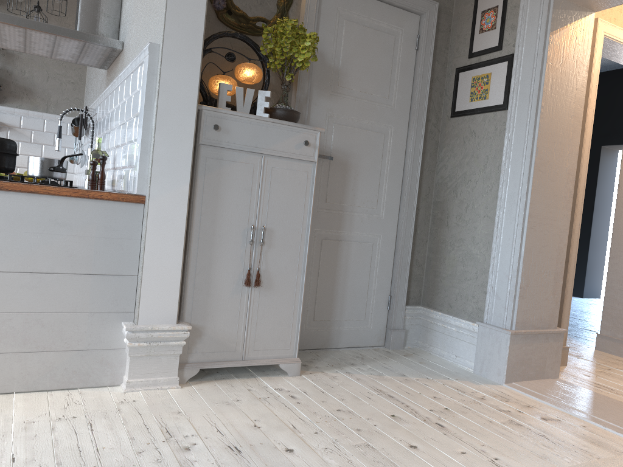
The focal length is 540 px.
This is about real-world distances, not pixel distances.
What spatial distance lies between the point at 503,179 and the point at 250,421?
6.48 feet

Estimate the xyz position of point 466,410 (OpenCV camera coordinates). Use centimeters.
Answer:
(62, 84, 254)

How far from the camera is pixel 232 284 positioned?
2.61 m

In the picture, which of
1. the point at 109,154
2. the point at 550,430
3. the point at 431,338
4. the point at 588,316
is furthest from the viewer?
the point at 588,316

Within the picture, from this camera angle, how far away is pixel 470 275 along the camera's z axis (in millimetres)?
3360

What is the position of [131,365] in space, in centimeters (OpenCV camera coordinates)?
(-88, 58, 234)

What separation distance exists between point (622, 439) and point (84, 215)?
252 centimetres

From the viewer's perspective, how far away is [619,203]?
13.7 ft

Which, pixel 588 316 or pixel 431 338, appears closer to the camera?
pixel 431 338

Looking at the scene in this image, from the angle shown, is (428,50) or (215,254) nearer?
(215,254)

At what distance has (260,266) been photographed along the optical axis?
8.76ft

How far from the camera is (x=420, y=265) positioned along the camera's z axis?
371 cm

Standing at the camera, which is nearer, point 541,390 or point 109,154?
point 541,390

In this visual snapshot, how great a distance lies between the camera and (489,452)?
6.89ft

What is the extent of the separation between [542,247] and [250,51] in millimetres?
1991

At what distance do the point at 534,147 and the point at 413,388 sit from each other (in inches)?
58.4

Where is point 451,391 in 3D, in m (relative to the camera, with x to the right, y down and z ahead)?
(0.61, 0.83, 2.81)

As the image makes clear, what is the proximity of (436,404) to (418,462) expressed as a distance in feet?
2.20

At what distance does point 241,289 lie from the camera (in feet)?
8.63

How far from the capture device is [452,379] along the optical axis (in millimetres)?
3030

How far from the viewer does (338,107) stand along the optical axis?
3262 millimetres

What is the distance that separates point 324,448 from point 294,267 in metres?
1.01

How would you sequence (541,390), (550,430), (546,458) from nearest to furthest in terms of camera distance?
(546,458) → (550,430) → (541,390)
